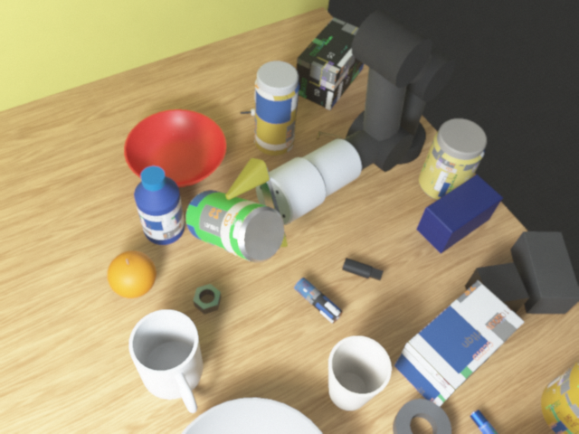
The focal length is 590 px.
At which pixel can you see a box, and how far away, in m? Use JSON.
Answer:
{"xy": [545, 272], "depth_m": 0.776}

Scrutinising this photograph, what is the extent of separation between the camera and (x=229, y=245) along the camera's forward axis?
0.673 metres

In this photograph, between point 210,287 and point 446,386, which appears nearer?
point 446,386

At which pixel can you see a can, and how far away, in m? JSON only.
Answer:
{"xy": [235, 225], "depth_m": 0.658}

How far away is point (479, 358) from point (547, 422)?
0.428 ft

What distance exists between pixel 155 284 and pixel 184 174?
184mm

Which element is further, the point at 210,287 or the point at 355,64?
the point at 355,64

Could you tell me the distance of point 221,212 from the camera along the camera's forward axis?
0.686m

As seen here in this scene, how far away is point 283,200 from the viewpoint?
28.62 inches

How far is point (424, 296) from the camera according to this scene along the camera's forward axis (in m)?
0.804

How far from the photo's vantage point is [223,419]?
0.659 meters

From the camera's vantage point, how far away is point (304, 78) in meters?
0.963

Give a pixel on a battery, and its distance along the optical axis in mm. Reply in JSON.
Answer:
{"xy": [318, 300], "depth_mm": 769}

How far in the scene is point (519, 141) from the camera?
2.103 meters

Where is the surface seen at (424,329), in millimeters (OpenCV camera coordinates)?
(159, 132, 692)

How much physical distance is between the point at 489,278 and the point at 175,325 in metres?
0.403

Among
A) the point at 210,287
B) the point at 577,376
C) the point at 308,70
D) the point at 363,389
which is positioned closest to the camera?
the point at 577,376

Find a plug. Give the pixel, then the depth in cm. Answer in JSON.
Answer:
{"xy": [362, 269], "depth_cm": 80.3}

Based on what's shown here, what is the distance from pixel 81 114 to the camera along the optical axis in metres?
0.952

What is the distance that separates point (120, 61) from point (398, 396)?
2.270ft

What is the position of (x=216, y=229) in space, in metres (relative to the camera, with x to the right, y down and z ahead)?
(-0.085, 0.014, 0.685)
